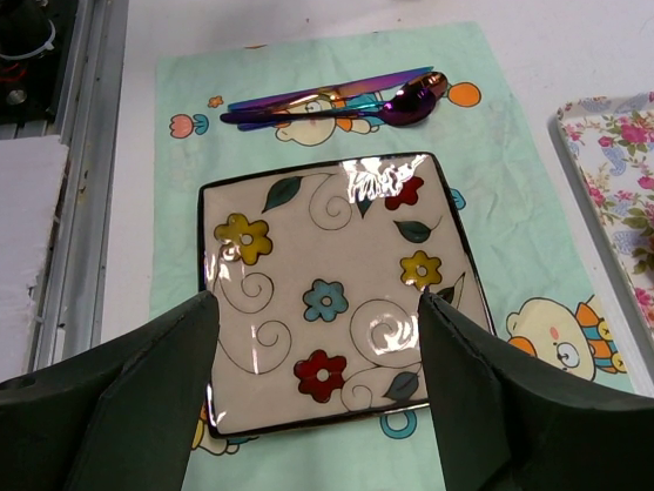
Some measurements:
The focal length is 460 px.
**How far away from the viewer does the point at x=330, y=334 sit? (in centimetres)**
34.6 cm.

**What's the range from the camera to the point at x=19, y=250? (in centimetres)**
39.7 cm.

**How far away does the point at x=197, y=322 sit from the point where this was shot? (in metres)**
0.126 m.

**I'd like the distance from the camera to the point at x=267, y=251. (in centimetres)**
38.0 cm.

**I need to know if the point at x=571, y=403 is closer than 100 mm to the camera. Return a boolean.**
True

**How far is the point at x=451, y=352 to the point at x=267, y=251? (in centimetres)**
28.3 cm.

